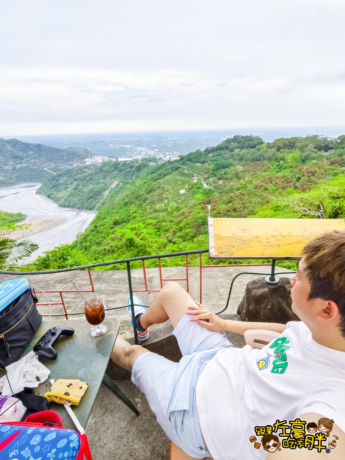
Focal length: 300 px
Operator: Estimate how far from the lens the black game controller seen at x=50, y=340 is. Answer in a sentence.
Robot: In camera coordinates, the black game controller seen at x=50, y=340 has a depth of 91.7 centimeters.
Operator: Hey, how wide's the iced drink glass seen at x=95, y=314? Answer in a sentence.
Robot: The physical width of the iced drink glass seen at x=95, y=314 comes out to 6.6 centimeters.
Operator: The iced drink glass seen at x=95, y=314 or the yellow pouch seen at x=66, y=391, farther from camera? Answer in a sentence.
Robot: Of the iced drink glass seen at x=95, y=314 and the yellow pouch seen at x=66, y=391, the more remote from the camera is the iced drink glass.
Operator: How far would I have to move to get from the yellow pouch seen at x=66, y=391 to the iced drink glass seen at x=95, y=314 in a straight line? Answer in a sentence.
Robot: The straight-line distance between the yellow pouch seen at x=66, y=391 and the iced drink glass seen at x=95, y=314 is 23.5 centimeters.
